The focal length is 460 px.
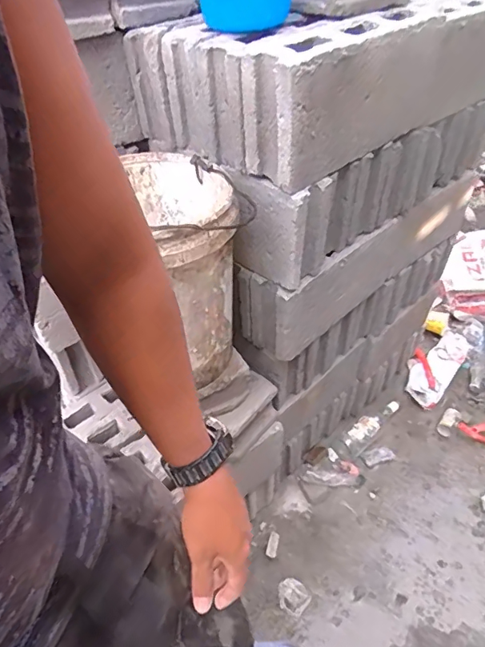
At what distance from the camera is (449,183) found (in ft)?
3.733

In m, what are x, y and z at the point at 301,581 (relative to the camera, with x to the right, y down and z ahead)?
(0.152, 0.667, 1.202)

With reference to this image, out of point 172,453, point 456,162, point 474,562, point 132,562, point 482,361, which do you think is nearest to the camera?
point 172,453

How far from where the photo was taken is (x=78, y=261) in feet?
1.188

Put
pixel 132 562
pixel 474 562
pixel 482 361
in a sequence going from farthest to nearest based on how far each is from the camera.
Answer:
pixel 482 361 → pixel 474 562 → pixel 132 562

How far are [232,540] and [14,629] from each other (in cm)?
21.0

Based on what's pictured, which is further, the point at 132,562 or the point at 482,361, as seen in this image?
the point at 482,361

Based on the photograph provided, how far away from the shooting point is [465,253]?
191.6 cm

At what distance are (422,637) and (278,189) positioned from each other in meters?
1.093

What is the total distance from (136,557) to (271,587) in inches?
31.81

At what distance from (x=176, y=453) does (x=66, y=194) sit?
0.836 ft

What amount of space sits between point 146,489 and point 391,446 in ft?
3.596

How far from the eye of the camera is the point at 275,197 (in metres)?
0.764

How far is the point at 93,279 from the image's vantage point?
1.203 feet

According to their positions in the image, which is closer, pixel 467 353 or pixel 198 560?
pixel 198 560

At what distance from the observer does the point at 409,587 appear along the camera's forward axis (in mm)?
1192

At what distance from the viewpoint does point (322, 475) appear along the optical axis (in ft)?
4.493

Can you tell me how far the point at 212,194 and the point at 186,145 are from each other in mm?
102

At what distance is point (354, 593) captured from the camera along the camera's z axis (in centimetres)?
118.6

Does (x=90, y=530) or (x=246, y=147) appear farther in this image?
(x=246, y=147)

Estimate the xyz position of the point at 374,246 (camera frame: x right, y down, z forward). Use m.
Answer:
(0.292, -0.171, 1.032)

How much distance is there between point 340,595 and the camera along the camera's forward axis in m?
1.183

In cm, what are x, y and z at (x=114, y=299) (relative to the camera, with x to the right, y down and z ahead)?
(-10.2, -1.9, 37.1)
